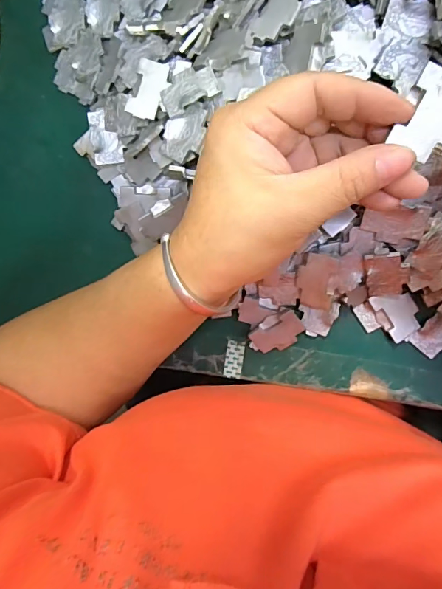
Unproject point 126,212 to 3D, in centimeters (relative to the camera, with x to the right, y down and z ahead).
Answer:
(-6.4, -5.6, 28.0)

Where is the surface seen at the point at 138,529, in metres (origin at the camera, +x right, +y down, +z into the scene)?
(-0.031, 0.087, 0.160)

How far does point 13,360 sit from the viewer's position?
24.5cm

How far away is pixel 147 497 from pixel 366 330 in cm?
17.7

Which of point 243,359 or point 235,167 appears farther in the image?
point 243,359

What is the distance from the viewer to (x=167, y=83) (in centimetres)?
24.7

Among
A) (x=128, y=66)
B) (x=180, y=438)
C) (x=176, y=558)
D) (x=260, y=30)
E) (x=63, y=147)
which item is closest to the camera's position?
(x=176, y=558)

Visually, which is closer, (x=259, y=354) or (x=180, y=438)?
(x=180, y=438)

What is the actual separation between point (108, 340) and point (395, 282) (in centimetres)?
17.5

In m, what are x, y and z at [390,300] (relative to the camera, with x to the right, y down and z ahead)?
(0.111, 0.003, 0.269)

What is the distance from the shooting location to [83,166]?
0.298 metres

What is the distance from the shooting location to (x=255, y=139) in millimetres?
166

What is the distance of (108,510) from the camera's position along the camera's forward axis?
6.37 inches

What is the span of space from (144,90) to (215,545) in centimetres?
24.4

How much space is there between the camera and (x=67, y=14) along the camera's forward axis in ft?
0.923

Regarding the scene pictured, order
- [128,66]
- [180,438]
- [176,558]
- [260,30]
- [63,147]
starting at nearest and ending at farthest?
[176,558] → [180,438] → [260,30] → [128,66] → [63,147]

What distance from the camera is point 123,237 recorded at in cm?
30.1

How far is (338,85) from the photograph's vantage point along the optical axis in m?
0.161

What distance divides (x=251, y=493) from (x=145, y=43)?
27.0cm

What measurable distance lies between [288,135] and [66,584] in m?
0.184

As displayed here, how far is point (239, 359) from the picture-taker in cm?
29.9

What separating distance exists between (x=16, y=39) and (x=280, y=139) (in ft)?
0.822
